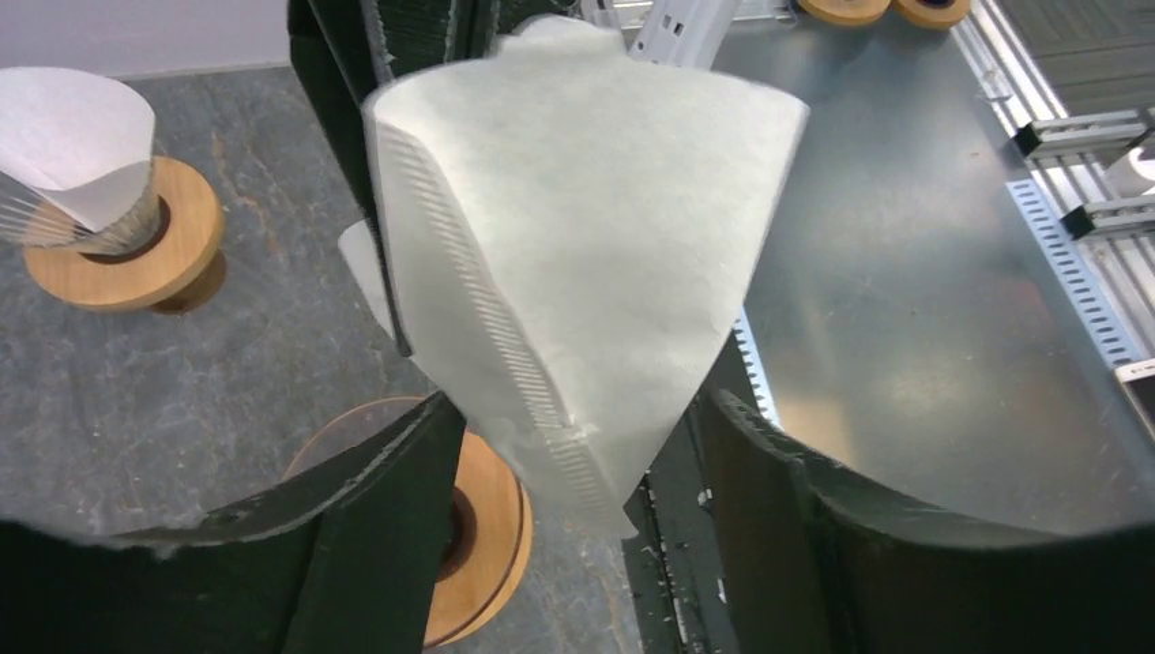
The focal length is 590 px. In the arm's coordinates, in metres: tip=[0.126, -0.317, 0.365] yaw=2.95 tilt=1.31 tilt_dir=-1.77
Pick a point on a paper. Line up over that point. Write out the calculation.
Paper: pixel (78, 121)
Where the gripper would land: (579, 401)
Error right in the picture ≈ -0.280 m
Error up in the picture ≈ 0.196 m
Picture right, in the arm's axes = (cos(yaw), sin(yaw)) = (cos(2.95), sin(2.95)) = (-0.982, 0.190)
Picture up, in the arm's axes = (-sin(yaw), cos(yaw)) = (-0.190, -0.982)
Move = error right × picture right + error up × picture up = -0.280 × (-0.982, 0.190) + 0.196 × (-0.190, -0.982) = (0.238, -0.246) m
Goal = tip + move = (0.126, -0.317) + (0.238, -0.246) = (0.364, -0.563) m
Length of the move = √(0.238² + (-0.246)²) = 0.342 m
Lined up to begin with (within 0.02 m)? 0.342 ≥ 0.02, so no
